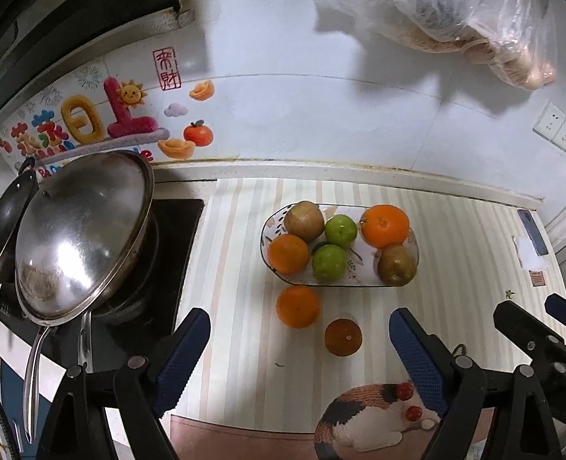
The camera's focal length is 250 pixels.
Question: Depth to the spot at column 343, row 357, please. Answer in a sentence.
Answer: I'd estimate 32.5 cm.

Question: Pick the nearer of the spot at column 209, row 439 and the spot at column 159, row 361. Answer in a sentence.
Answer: It's the spot at column 159, row 361.

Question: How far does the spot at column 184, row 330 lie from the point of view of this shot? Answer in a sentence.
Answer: It's about 9.1 cm away.

